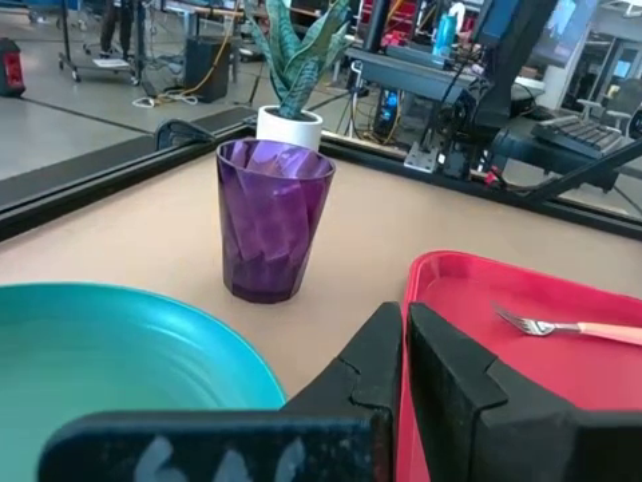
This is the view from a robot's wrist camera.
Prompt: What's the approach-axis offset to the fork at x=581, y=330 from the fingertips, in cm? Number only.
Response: 27.2

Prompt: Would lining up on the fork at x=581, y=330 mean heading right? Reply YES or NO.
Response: YES

